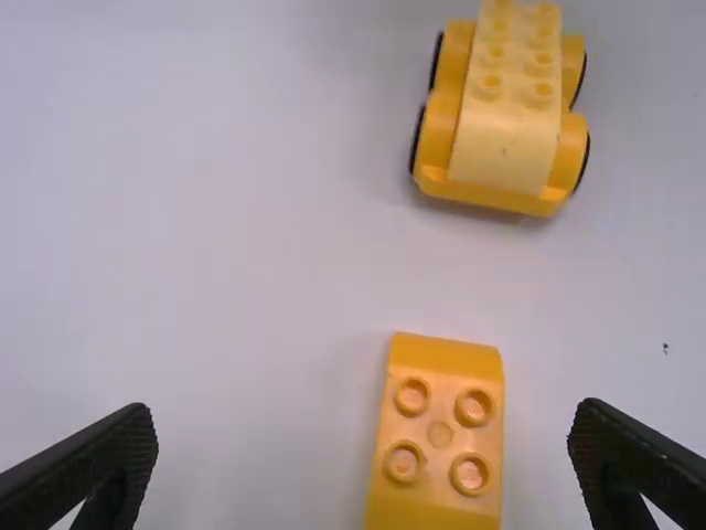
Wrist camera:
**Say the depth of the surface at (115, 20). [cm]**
23.5 centimetres

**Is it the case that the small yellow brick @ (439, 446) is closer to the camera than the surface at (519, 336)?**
Yes

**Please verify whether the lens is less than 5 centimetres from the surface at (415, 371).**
No

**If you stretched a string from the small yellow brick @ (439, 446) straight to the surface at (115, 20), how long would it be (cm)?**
27.1 centimetres

